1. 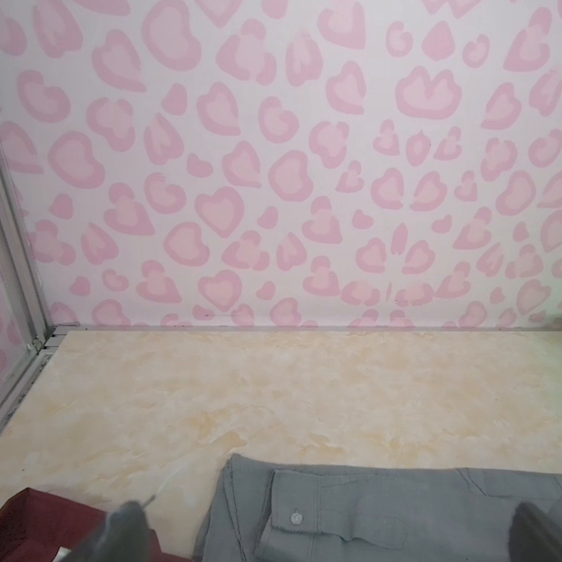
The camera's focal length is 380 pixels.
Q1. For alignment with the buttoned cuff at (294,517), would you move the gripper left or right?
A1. Left

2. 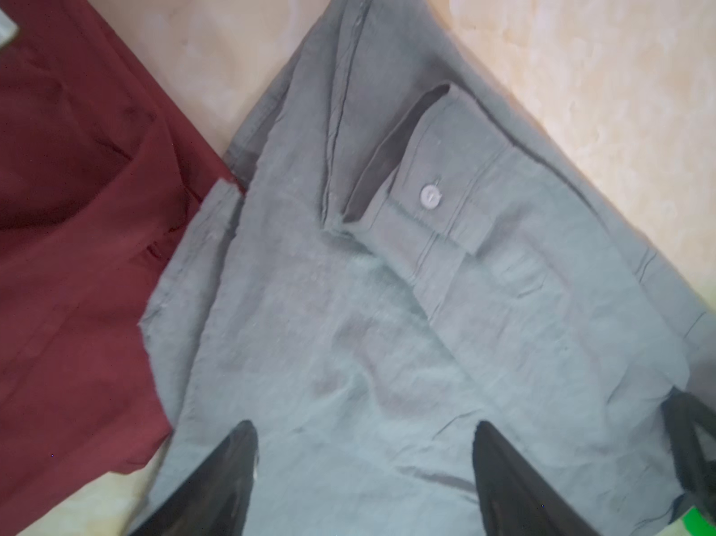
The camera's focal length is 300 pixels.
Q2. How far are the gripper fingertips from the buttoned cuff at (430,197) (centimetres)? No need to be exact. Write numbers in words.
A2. Twelve centimetres

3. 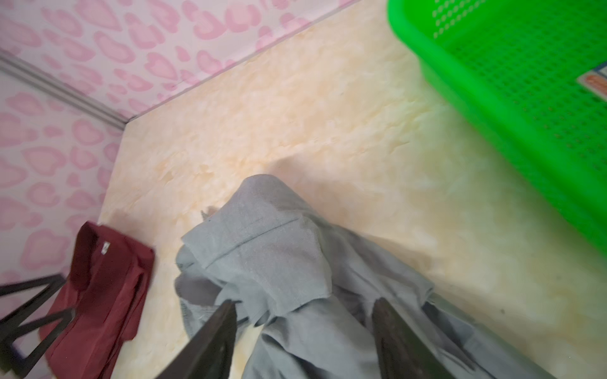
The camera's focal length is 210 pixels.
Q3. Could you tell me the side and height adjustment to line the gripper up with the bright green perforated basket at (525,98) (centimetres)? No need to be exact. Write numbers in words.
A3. Twenty-four centimetres right / seven centimetres up

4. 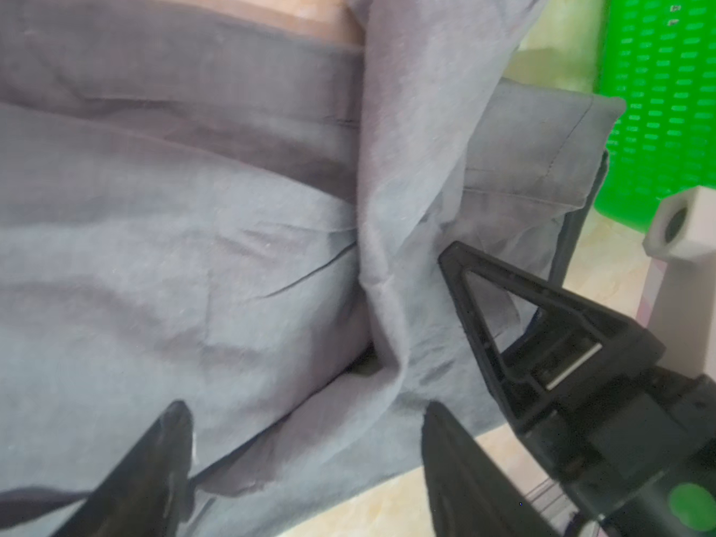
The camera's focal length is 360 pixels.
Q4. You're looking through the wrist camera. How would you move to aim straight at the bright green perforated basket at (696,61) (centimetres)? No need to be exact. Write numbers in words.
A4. Twenty-three centimetres right / seven centimetres up

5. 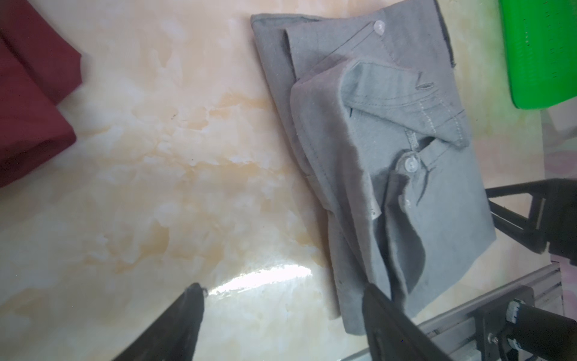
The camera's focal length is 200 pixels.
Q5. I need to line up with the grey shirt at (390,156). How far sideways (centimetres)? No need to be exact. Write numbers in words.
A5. Nine centimetres right

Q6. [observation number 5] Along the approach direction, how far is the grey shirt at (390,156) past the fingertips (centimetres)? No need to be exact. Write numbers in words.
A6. Nine centimetres

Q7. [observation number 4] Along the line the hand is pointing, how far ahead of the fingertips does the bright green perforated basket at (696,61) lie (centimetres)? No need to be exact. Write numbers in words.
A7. Sixteen centimetres

